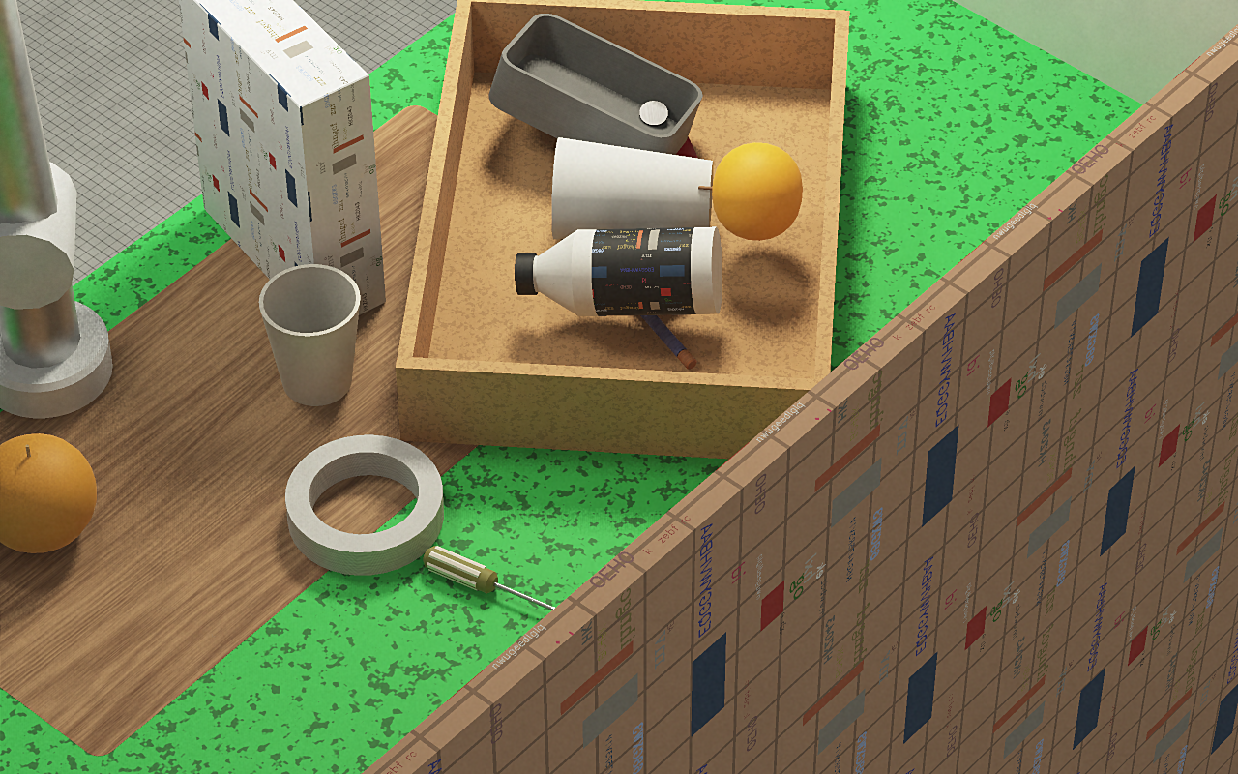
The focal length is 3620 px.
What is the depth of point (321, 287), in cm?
257.1
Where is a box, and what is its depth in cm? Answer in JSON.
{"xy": [284, 139], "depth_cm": 251.8}
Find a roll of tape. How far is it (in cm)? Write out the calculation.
Position in the image: (372, 546)
Endpoints: (286, 505), (443, 505)
Span in pixels = 443 − 286 = 157 px
True span ≈ 10.8 cm
Distance from the camera = focal length × true span / span in pixels = 3620 × 10.8 / 157 = 249.0 cm
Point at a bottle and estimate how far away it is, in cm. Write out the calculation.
Position in the image: (629, 272)
Endpoints: (514, 274), (721, 270)
Span in pixels = √((721 − 514)² + (274 − 270)²) = 207 px
True span ≈ 14.9 cm
Distance from the camera = focal length × true span / span in pixels = 3620 × 14.9 / 207 = 260.6 cm
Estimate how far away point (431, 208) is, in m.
2.61
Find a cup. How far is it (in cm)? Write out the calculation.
Position in the image: (312, 331)
Endpoints: (299, 402), (313, 264)
Span in pixels = √((313 − 299)² + (402 − 264)²) = 139 px
True span ≈ 9.9 cm
Distance from the camera = focal length × true span / span in pixels = 3620 × 9.9 / 139 = 257.8 cm
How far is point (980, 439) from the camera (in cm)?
227.8
